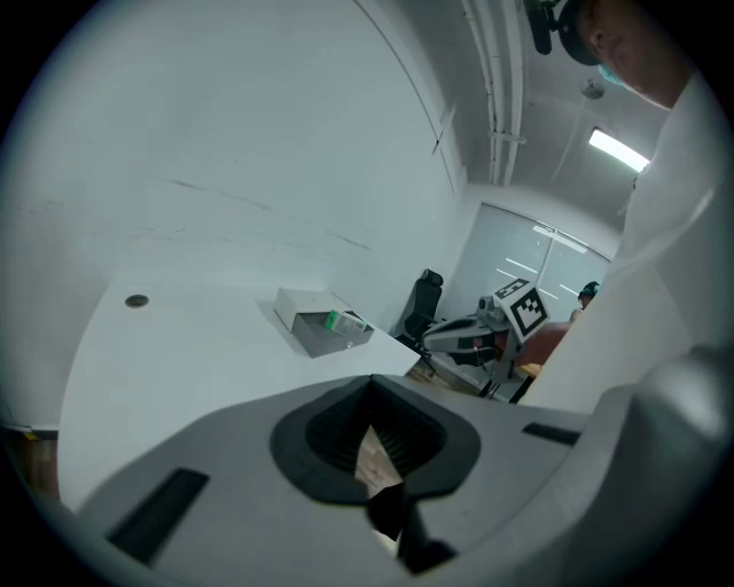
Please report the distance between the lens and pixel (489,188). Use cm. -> about 187.9 cm
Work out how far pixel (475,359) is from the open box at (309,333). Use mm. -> about 364 mm
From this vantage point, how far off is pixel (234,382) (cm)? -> about 24.3 cm
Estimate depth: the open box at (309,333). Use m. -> about 0.412 m
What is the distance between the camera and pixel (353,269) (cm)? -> about 104.3 cm
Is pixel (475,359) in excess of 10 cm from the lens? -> yep
